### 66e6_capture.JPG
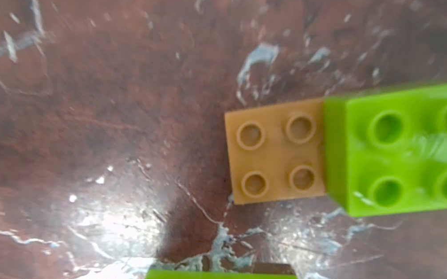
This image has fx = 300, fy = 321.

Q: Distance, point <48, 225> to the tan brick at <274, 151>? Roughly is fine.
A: ~10 cm.
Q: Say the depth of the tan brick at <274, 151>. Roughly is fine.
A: ~11 cm.
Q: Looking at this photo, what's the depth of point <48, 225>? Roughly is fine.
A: ~12 cm.
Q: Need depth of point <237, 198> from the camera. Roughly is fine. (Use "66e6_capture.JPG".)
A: ~11 cm.
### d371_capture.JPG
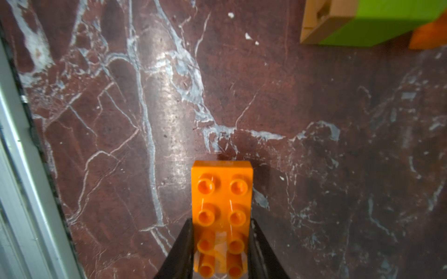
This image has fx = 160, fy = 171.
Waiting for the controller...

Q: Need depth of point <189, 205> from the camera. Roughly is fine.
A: ~15 cm.
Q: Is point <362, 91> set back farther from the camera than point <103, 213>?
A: No.
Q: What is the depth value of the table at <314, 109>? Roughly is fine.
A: ~12 cm.
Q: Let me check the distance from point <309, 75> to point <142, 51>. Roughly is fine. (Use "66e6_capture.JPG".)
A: ~6 cm.
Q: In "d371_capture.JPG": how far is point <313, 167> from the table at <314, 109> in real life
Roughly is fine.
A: ~4 cm.
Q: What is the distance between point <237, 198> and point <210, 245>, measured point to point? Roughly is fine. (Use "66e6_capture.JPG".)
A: ~3 cm.
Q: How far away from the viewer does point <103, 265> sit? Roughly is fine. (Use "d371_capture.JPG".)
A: ~16 cm.
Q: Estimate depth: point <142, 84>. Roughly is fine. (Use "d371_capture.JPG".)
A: ~14 cm.
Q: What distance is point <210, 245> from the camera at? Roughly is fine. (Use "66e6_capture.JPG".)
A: ~12 cm.
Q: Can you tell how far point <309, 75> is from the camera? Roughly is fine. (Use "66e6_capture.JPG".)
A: ~11 cm.
